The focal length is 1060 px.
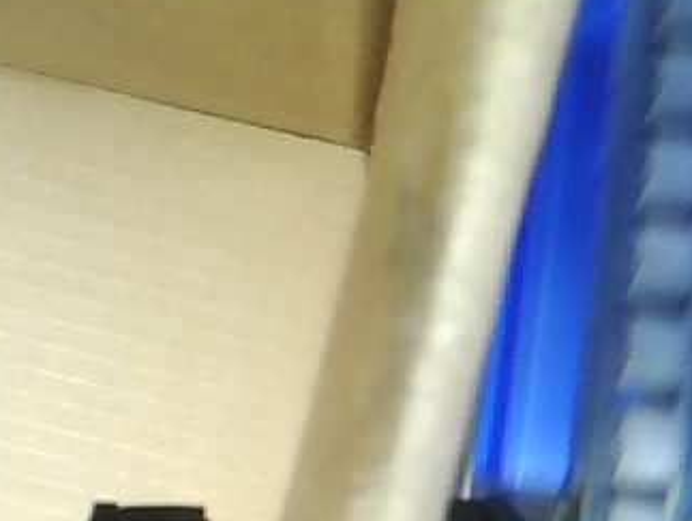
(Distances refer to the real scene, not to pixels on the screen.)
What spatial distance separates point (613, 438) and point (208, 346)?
0.171m

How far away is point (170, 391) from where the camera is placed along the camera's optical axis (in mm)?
302

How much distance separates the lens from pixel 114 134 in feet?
1.017

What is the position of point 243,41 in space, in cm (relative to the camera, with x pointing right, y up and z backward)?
(-2.4, 5.0, -24.5)

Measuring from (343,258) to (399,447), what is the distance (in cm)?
22.2

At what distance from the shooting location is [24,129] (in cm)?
31.0

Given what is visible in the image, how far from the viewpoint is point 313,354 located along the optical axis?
30.2cm

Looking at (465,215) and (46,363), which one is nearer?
(465,215)

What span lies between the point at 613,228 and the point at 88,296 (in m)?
0.212

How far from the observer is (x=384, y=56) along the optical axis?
23.2 cm

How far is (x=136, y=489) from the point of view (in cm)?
29.9

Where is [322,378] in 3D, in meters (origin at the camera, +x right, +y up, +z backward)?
(-0.002, -0.011, -0.098)

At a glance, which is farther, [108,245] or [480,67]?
[108,245]

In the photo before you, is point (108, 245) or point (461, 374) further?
point (108, 245)

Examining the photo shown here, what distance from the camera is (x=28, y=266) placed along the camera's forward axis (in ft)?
1.006

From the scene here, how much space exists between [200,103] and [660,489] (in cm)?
22.2

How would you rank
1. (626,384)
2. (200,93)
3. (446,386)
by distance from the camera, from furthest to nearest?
(626,384) > (200,93) > (446,386)

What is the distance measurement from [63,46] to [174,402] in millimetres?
103

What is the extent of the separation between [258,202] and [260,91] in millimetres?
41

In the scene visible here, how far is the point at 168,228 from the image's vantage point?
1.008 feet

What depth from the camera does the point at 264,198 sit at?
12.12 inches

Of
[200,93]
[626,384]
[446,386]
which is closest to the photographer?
[446,386]

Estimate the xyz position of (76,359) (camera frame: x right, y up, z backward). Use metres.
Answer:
(-0.078, -0.029, -0.303)
